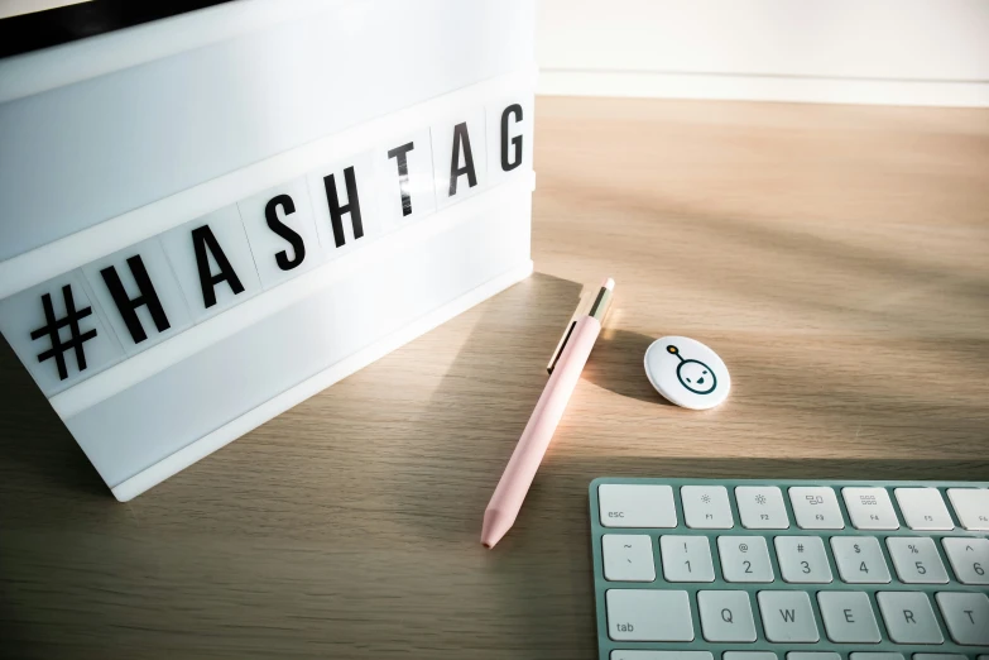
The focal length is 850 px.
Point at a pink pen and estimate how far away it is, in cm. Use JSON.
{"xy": [545, 416], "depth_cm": 32.0}
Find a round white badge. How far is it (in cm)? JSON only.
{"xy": [687, 372], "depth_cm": 34.0}
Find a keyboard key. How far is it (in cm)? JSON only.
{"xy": [661, 655], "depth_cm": 26.8}
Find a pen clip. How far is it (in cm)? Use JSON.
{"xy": [571, 326], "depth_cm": 35.4}
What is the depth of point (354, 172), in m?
0.302
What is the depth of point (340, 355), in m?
0.344
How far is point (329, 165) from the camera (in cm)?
29.6
